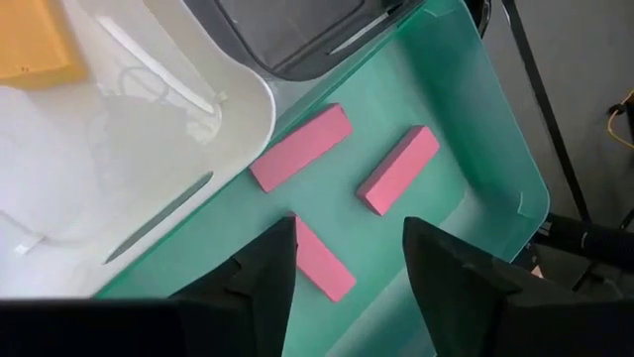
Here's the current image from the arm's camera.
up-down alignment to the white tray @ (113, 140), tool frame ... 1.3 centimeters up
fingertip-to-small yellow block displacement ... 12.6 centimeters to the left, 5.3 centimeters up and 4.8 centimeters forward
remaining fingertip advance to the white tray ... 7.9 centimeters
lateral move to align with the white tray ... 12.3 centimeters to the left
